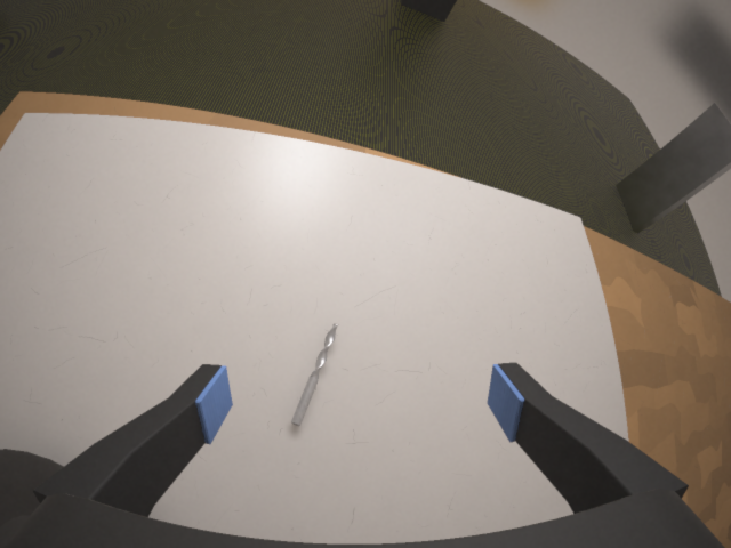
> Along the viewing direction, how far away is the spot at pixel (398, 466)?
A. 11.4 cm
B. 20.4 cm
B
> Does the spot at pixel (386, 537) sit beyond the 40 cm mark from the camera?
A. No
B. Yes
A
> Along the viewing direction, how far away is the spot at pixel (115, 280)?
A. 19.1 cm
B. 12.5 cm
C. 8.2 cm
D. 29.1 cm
A
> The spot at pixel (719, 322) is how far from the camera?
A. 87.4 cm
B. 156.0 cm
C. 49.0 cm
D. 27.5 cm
C
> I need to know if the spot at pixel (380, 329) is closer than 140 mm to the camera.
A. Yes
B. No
B
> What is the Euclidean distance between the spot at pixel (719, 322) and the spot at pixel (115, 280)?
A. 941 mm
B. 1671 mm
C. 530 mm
A
